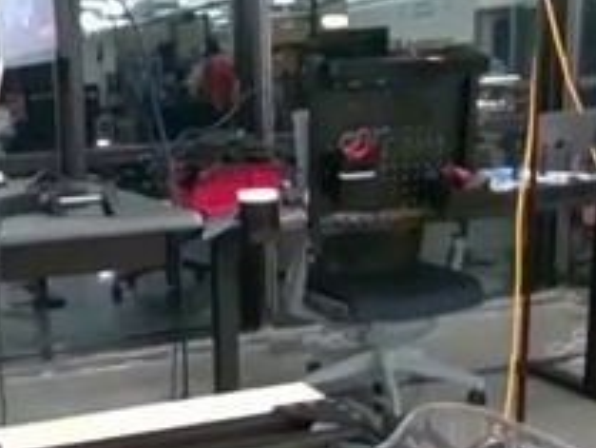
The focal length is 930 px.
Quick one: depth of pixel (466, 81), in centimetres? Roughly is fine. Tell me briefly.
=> In camera coordinates, pixel (466, 81) has a depth of 264 centimetres.
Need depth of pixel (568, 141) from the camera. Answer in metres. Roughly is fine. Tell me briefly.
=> Relative to the camera, pixel (568, 141) sits at a depth of 3.23 metres.
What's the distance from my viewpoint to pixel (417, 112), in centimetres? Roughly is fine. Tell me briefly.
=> The range from the camera to pixel (417, 112) is 256 centimetres.
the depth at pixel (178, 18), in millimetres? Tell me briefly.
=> Pixel (178, 18) has a depth from the camera of 3653 millimetres.
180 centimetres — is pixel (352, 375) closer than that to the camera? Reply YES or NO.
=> NO.
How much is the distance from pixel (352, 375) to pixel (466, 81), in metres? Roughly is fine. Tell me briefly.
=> The 3D distance between pixel (352, 375) and pixel (466, 81) comes to 1.23 metres.
